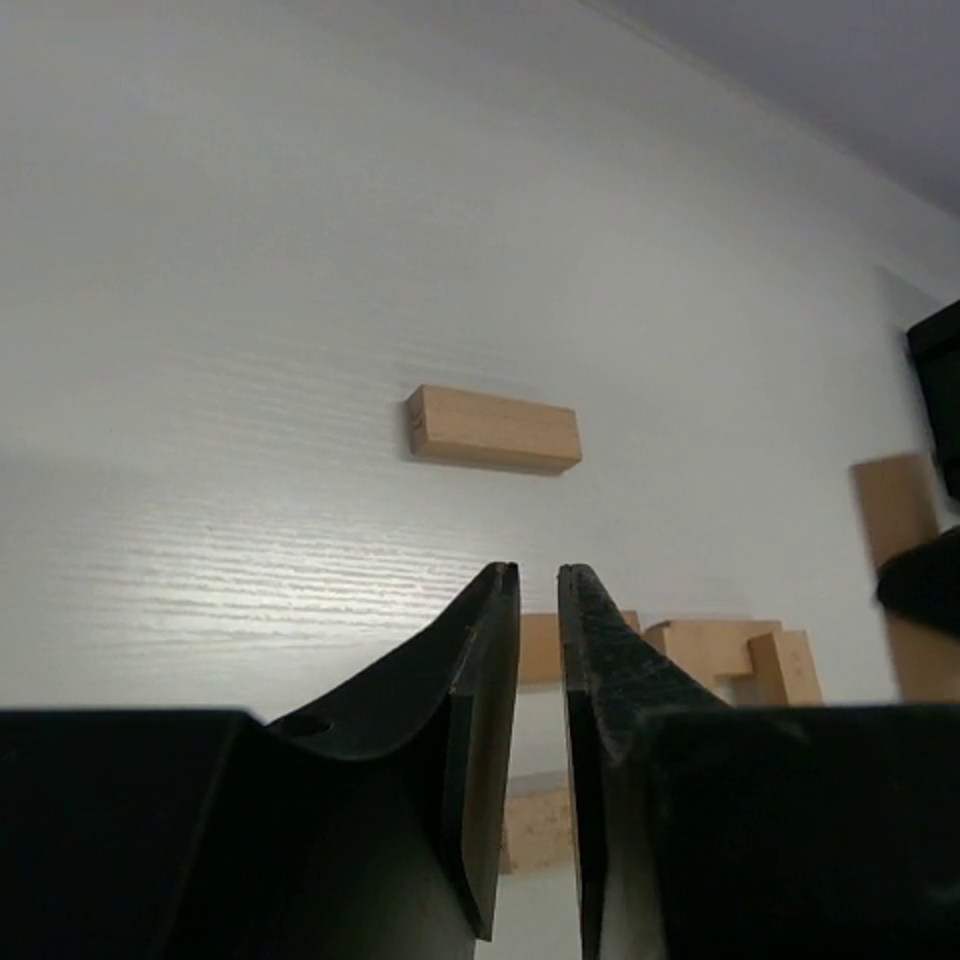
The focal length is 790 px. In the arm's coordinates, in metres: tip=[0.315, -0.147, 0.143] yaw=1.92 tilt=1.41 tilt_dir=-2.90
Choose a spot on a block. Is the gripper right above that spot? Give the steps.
Block: pixel (455, 425)
Spot straight below the gripper: (303, 710)
Gap right in the picture ~ 0.037 m
Gap up in the picture ~ 0.113 m
Picture right, in the arm's axes = (cos(yaw), sin(yaw)) = (cos(1.92), sin(1.92)) = (-0.342, 0.940)
Picture up, in the arm's axes = (-sin(yaw), cos(yaw)) = (-0.940, -0.342)
Move = gap right * picture right + gap up * picture up = 0.037 * (-0.342, 0.940) + 0.113 * (-0.940, -0.342) = (-0.119, -0.004) m
Goal = tip + move = (0.315, -0.147) + (-0.119, -0.004) = (0.196, -0.151) m
Length of the move = sqrt((-0.119)**2 + (-0.004)**2) = 0.119 m
Lined up (within 0.02 m)? 0.119 >= 0.02, so no
